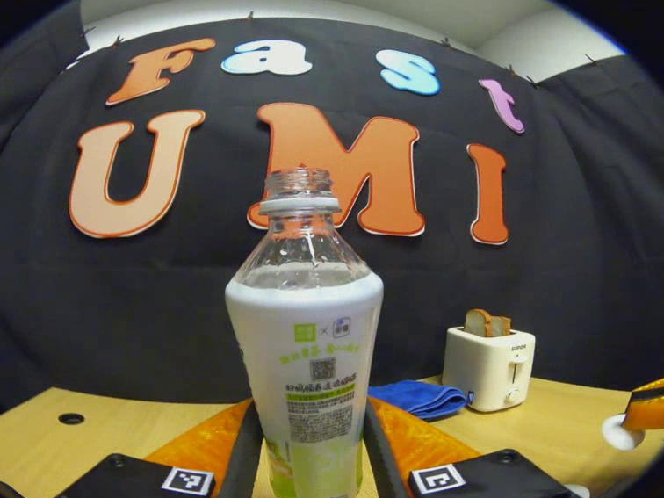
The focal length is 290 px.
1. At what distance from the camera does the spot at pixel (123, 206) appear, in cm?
Roughly 42.3 cm from the viewpoint.
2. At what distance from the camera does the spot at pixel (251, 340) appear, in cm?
Roughly 8.6 cm from the viewpoint.
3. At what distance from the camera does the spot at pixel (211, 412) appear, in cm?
Roughly 41.2 cm from the viewpoint.
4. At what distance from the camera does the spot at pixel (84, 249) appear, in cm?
Roughly 38.3 cm from the viewpoint.
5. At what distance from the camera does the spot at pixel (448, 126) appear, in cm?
Roughly 66.3 cm from the viewpoint.
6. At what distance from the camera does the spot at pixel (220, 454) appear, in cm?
Roughly 6.9 cm from the viewpoint.
